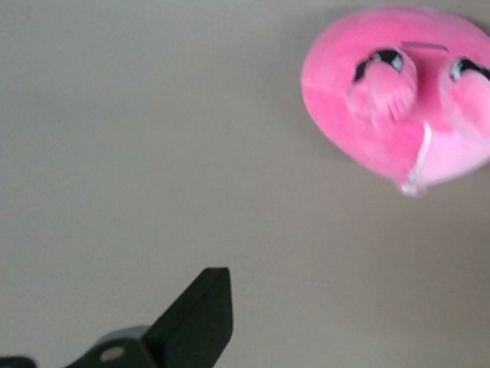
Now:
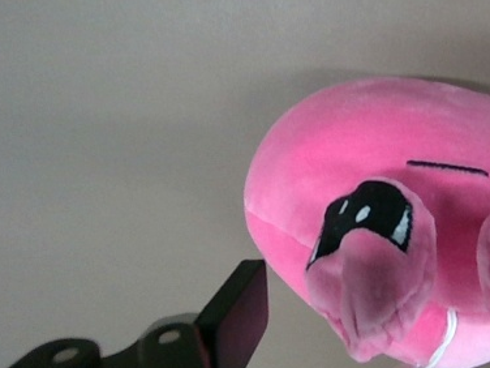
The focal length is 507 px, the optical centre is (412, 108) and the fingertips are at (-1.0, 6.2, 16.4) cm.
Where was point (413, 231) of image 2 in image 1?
[404, 66]
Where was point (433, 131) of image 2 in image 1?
[416, 27]
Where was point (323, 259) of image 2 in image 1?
[355, 86]
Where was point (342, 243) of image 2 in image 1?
[366, 71]
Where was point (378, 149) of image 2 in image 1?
[384, 37]
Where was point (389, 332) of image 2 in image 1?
[392, 111]
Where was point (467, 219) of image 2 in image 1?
[434, 72]
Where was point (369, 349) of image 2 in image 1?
[381, 119]
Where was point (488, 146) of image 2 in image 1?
[449, 36]
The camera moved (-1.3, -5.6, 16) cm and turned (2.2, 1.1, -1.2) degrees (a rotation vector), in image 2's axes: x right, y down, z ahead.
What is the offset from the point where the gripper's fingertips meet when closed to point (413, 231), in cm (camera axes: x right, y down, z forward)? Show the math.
In image 1: (404, 66)
Lens distortion: small
Without the rotation = (404, 66) rotated by (-2.2, -1.1, 1.2) degrees = (395, 85)
Shift in y = 85 - 231 = -146 px
Pixels from centre = 85 - 108 = -23 px
Depth = (focal length * move down - pixels from centre * move ahead) / shift = (507 * (-5.6) - (-23) * 16) / (-146) = (-2839.2 - (-368)) / (-146) = -2471.2 / (-146) = 16.9 cm
Right of the camera = (x - centre x) * depth / focal length = (413 - 412) * 16.9 / 507 = 0.0 cm
Down from the camera = (y - centre y) * depth / focal length = (231 - 108) * 16.9 / 507 = 4.1 cm
From the fingertips = (right, down, depth) - fingertips = (0.0, 4.1, 16.9) - (-1.0, 6.2, 16.4) = (1.0, -2.1, 0.5) cm
Between the fingers? no
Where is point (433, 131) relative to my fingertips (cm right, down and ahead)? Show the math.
In image 1: (416, 27)
Lens distortion: small
Without the rotation = (416, 27) rotated by (-2.2, -1.1, 1.2) degrees = (408, 47)
Shift in y = 47 - 131 = -84 px
Pixels from centre = 47 - 108 = -61 px
Depth = (focal length * move down - pixels from centre * move ahead) / shift = (507 * (-5.6) - (-61) * 16) / (-84) = (-2839.2 - (-976)) / (-84) = -1863.2 / (-84) = 22.2 cm
Right of the camera = (x - centre x) * depth / focal length = (433 - 412) * 22.2 / 507 = 0.9 cm
Down from the camera = (y - centre y) * depth / focal length = (131 - 108) * 22.2 / 507 = 1.0 cm
From the fingertips = (right, down, depth) - fingertips = (0.9, 1.0, 22.2) - (-1.0, 6.2, 16.4) = (1.9, -5.2, 5.8) cm
Between the fingers? no
